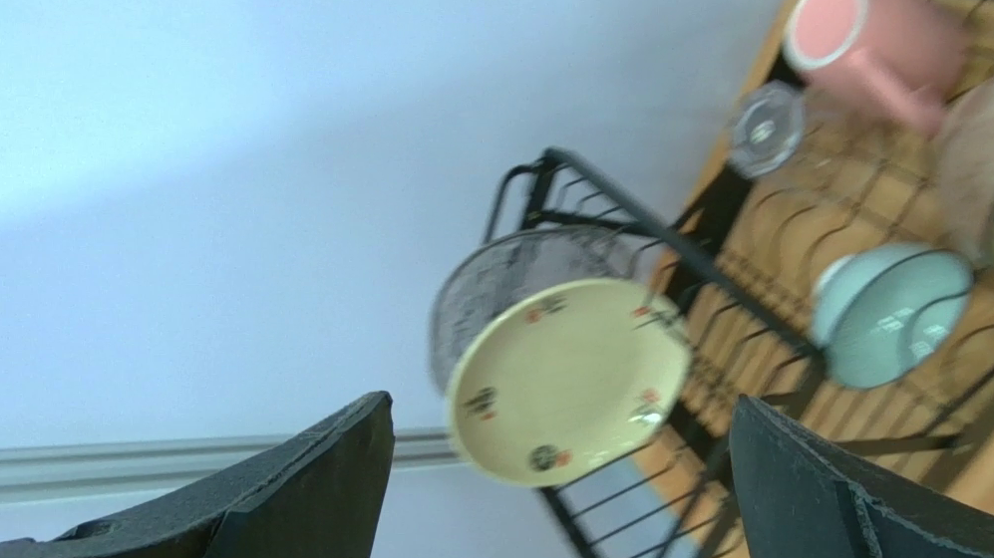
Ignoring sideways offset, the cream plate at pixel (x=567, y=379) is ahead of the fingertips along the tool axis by 15 centimeters.
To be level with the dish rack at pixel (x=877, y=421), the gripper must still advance 19 centimeters.
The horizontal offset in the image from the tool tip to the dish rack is 25 centimeters right.
